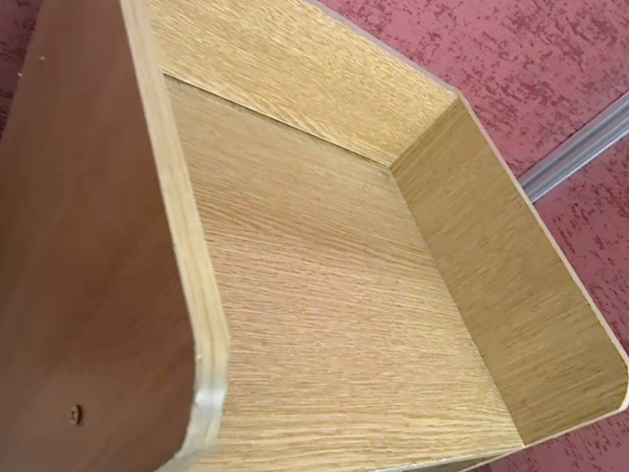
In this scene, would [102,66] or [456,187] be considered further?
[456,187]

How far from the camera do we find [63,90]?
0.738ft

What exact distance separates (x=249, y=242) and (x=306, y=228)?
0.193ft

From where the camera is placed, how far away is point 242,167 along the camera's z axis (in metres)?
0.324

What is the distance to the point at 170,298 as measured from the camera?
128 millimetres

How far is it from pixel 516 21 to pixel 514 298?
356 mm

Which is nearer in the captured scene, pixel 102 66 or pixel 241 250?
pixel 102 66

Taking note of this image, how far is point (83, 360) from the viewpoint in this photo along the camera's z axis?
166 mm

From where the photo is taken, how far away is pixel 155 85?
0.550 feet

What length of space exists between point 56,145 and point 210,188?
9.0 centimetres

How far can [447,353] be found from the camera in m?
0.364

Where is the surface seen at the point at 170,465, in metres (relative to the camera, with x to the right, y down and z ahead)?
(-0.038, 0.056, 0.119)

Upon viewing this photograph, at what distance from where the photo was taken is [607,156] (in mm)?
830

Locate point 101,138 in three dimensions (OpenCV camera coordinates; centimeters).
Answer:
(-8.0, -3.4, 18.1)

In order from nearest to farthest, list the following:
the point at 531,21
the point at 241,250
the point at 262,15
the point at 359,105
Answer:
the point at 241,250 < the point at 262,15 < the point at 359,105 < the point at 531,21

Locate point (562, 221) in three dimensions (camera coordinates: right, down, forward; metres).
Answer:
(0.369, -0.012, 0.854)

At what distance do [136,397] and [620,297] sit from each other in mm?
798

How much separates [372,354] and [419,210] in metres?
0.182

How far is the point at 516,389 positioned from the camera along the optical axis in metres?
0.374

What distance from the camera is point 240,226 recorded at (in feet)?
0.942

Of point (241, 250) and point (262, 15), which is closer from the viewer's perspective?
point (241, 250)

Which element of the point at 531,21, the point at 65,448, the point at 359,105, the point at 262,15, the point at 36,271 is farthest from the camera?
the point at 531,21

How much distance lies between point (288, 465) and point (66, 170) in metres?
0.156
